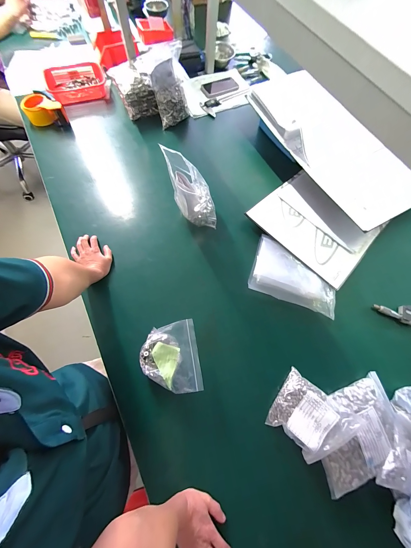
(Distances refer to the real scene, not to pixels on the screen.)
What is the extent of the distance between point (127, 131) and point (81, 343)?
1121 mm

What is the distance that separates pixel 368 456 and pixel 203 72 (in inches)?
55.56

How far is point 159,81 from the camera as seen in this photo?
72.4cm

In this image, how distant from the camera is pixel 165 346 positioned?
18.84 inches

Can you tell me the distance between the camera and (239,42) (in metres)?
1.16

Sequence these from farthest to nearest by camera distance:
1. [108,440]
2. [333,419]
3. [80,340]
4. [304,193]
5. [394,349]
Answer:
1. [80,340]
2. [304,193]
3. [394,349]
4. [333,419]
5. [108,440]

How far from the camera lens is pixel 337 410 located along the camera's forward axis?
0.46m

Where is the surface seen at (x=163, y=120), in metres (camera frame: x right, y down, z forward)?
(-0.161, -0.585, 0.814)

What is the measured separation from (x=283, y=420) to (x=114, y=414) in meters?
0.38

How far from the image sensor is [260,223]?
2.168 ft

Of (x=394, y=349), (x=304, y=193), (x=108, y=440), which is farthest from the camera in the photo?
(x=304, y=193)

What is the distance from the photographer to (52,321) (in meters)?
1.19

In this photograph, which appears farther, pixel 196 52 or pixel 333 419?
pixel 196 52

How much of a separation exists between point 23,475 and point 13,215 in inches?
85.09

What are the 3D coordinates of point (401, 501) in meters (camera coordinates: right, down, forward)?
(0.405, 0.472, 0.443)

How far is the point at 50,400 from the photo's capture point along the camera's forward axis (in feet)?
0.73

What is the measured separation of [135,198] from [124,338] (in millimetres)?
442

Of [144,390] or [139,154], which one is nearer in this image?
[144,390]

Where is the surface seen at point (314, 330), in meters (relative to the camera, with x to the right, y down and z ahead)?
(0.290, 0.151, 0.567)

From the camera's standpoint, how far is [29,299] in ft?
0.87

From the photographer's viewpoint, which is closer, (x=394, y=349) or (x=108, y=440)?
(x=108, y=440)

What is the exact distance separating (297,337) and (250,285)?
0.593ft

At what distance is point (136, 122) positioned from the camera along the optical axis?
2.760 feet
